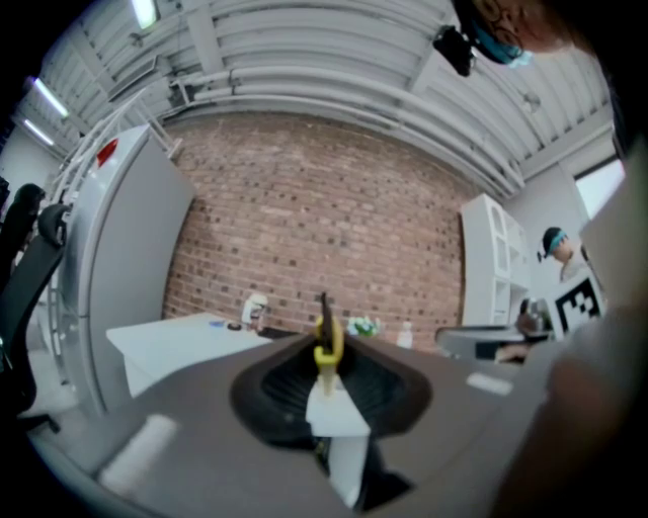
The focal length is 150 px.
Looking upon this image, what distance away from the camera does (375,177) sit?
1022 millimetres

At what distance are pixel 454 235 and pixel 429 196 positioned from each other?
383 millimetres

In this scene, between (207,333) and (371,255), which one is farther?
(371,255)

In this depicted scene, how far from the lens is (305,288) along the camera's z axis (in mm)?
828

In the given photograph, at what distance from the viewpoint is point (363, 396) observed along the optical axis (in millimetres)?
65

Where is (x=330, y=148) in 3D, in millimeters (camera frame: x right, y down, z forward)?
(41, -860, 1020)

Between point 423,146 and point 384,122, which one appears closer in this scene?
point 384,122

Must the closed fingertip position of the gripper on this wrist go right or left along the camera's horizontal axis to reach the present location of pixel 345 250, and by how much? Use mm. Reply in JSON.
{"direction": "right", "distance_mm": 114}

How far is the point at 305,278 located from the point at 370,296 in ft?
1.291

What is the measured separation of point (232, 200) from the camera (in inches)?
33.65

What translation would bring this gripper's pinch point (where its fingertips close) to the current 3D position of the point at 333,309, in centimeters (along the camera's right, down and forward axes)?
(3.9, 22.4, 71.9)

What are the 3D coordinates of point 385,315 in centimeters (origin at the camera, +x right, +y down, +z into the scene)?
(36.4, 33.8, 86.0)

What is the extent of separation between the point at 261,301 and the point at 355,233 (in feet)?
2.155

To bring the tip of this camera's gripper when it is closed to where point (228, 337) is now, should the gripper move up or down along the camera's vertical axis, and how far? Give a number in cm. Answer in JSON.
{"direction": "down", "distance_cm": 26.6}

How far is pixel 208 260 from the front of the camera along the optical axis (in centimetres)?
77.7

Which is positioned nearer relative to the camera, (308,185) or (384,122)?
(308,185)

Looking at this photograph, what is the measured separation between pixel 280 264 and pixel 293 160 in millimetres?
745

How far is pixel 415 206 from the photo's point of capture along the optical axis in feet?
3.375

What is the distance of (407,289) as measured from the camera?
0.906 metres

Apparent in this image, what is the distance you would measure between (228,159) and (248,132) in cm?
33.1

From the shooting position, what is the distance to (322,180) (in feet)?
3.139

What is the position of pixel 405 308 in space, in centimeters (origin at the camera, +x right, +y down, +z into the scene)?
(51.2, 31.0, 88.4)

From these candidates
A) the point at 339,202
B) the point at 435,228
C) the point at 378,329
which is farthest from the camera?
the point at 435,228

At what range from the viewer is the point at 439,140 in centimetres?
109.5

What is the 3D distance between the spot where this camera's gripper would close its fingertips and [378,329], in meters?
0.734

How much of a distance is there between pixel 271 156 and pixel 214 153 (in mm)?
499

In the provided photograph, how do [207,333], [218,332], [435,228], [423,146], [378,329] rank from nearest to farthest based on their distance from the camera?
[207,333] → [218,332] → [378,329] → [435,228] → [423,146]
